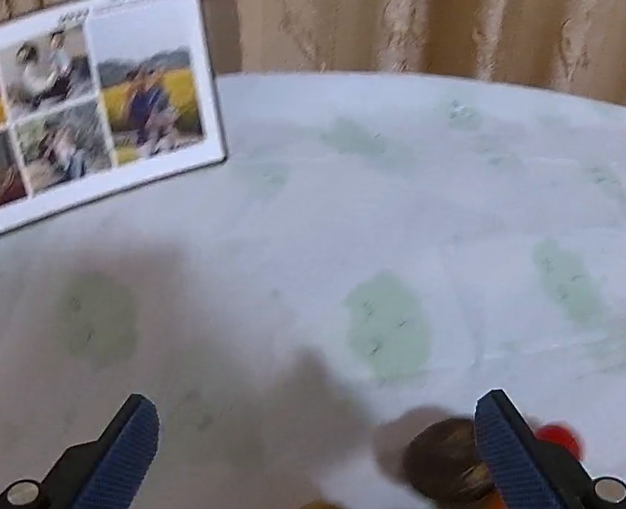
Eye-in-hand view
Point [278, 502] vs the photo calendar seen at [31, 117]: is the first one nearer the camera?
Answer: yes
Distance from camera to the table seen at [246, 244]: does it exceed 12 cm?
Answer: yes
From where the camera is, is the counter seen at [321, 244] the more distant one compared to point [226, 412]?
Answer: yes
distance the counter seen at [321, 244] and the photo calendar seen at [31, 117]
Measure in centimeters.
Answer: Estimated: 21 cm.
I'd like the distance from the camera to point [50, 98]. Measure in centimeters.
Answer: Looks like 26 cm.
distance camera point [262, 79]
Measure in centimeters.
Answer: Depth: 39 cm.
